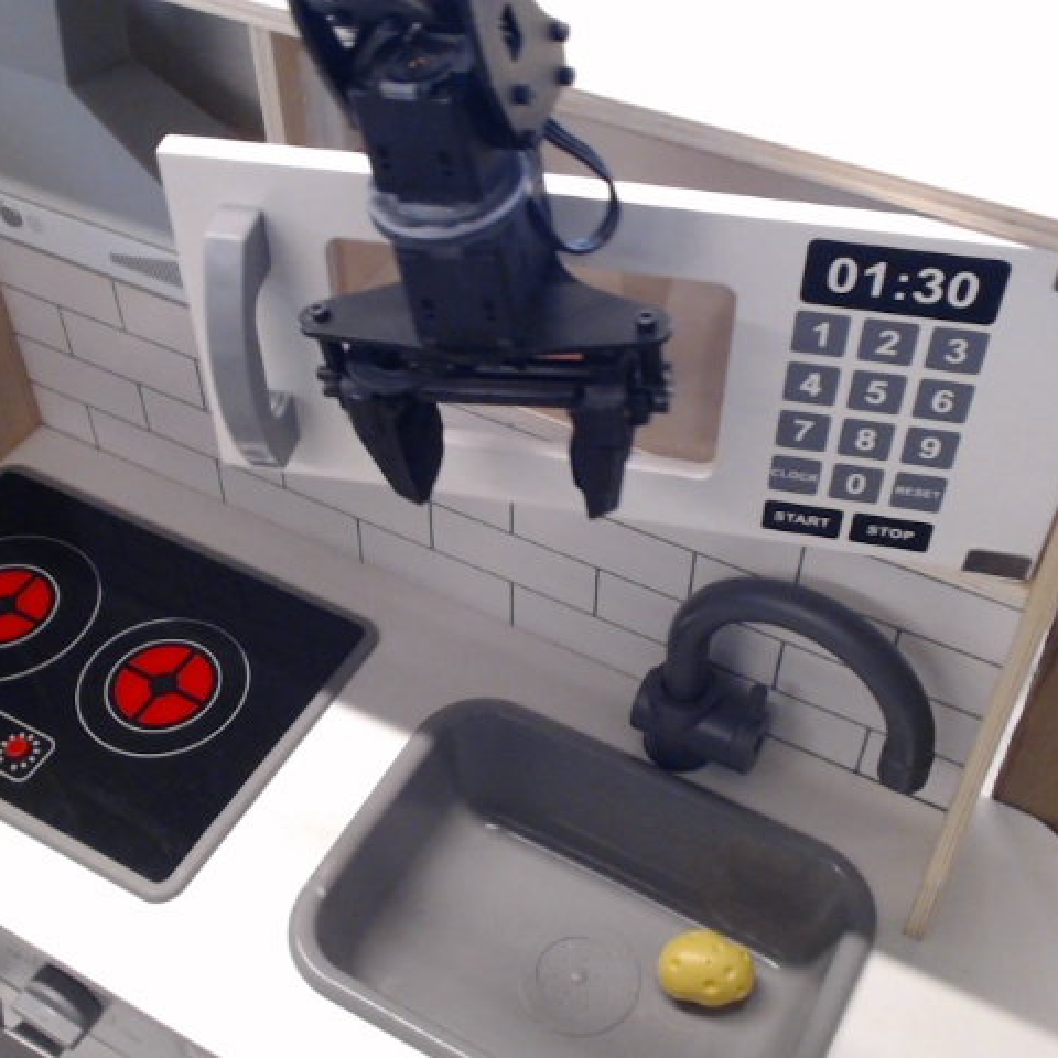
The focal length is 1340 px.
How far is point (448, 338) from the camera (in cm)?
35.3
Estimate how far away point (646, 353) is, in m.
0.351
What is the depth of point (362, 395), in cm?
37.5
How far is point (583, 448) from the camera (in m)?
0.369
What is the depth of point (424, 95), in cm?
29.3
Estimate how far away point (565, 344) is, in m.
0.349
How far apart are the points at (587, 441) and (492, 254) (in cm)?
6.5
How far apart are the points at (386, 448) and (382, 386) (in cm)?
2.2
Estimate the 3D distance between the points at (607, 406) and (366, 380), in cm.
6.9
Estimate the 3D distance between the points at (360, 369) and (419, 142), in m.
0.087
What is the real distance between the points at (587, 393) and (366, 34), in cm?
10.6
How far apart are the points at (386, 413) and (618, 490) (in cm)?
7.0
